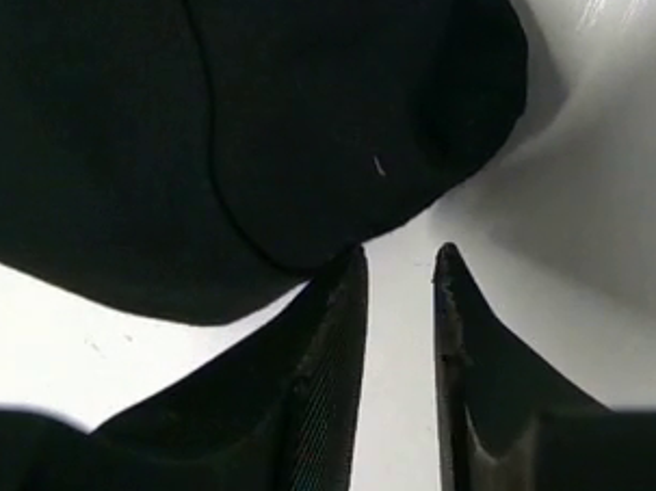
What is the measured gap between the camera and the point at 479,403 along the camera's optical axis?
0.08 meters

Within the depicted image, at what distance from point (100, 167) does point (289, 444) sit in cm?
15.2

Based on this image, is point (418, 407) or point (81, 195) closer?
point (418, 407)

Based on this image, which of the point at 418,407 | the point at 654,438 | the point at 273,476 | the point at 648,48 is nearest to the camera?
the point at 654,438

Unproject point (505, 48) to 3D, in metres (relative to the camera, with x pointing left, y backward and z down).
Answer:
(-0.029, -0.133, -0.032)

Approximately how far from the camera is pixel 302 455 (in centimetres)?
8.1

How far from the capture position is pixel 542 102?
0.447ft

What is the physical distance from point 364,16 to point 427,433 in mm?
93

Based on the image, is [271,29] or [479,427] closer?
[479,427]

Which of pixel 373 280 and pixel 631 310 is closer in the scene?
pixel 631 310

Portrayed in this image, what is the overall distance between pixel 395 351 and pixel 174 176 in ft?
0.21

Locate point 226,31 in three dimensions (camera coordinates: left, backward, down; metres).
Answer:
(0.020, -0.169, -0.043)

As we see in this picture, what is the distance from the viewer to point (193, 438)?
0.07m

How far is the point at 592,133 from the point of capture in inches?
5.20

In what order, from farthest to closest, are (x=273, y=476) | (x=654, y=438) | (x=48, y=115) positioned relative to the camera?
(x=48, y=115) → (x=273, y=476) → (x=654, y=438)

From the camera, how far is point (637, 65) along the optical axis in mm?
122

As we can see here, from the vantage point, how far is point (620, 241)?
13.7cm

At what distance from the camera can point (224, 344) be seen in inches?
9.05

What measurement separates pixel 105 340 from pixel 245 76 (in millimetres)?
132

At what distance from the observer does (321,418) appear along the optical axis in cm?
9.4

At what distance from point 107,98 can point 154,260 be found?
0.04 meters

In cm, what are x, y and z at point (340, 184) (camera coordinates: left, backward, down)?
(-0.3, -16.5, -1.2)

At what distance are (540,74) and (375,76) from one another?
0.03 m
